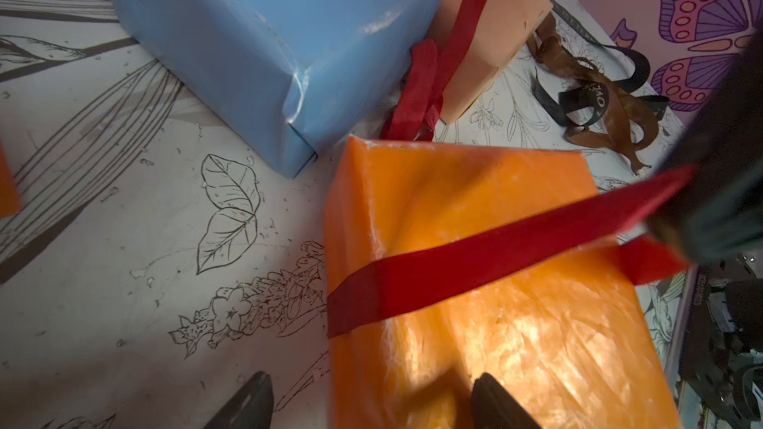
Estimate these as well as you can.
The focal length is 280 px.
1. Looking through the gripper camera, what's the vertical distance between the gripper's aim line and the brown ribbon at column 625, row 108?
Up by 0.058 meters
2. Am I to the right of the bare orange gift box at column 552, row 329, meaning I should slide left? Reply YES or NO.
NO
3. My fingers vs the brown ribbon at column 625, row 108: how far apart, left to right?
Right by 0.303 meters
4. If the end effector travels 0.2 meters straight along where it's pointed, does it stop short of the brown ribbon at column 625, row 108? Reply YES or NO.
YES
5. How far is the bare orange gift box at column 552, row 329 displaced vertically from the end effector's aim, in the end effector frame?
Up by 0.004 meters
